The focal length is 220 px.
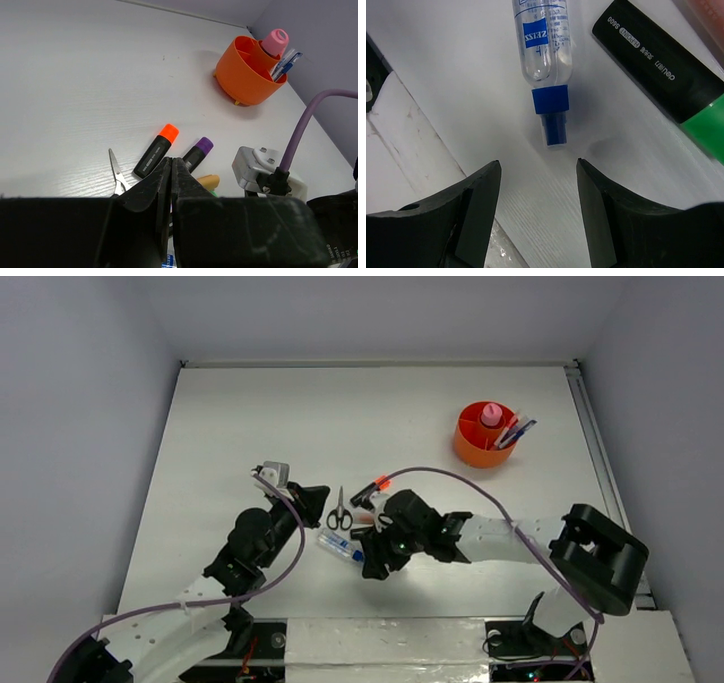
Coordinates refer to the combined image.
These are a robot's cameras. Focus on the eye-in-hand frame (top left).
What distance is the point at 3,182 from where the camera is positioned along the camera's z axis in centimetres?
23.2

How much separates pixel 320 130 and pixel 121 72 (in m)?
0.587

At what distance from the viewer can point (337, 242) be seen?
0.188 m

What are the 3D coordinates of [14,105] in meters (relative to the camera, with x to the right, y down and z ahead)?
(-0.216, -0.041, 0.281)

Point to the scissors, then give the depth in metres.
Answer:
(116,170), 0.294 metres

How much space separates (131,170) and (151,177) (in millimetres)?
212

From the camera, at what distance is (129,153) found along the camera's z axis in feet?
1.049

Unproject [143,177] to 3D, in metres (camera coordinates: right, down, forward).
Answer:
(-0.051, 0.056, 0.304)

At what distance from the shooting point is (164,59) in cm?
48.2

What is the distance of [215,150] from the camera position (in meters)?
0.403

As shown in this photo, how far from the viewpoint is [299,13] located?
73.1 centimetres

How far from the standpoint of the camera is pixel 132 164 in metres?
0.313

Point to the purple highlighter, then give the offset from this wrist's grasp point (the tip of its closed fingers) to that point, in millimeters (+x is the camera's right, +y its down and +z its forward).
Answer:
[196, 153], offset (32, 11, 208)

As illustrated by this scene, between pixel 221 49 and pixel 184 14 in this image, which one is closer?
pixel 221 49

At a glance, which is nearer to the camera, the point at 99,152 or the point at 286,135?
the point at 99,152

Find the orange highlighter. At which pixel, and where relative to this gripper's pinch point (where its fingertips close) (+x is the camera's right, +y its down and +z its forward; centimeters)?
(155,151), offset (-3.1, 0.4, 17.6)

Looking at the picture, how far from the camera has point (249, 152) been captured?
194 millimetres

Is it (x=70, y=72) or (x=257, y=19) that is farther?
(x=257, y=19)

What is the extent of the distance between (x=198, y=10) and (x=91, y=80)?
1.682 feet

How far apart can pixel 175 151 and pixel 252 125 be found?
226 millimetres
